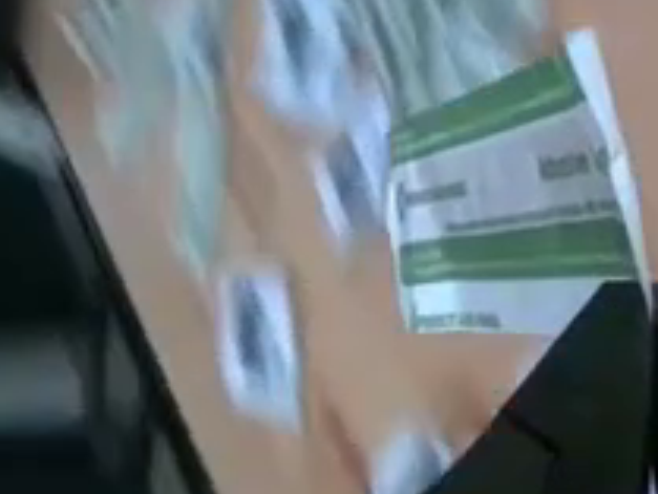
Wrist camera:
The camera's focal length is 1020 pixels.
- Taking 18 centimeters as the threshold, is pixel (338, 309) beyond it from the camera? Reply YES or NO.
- YES
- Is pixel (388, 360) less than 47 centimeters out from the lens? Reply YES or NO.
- YES
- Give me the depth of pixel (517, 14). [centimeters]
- Estimated at 27.2 centimeters.
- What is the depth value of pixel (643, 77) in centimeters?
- I'd estimate 23.7 centimeters.
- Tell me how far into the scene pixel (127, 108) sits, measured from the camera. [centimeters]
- About 53.3 centimeters from the camera.
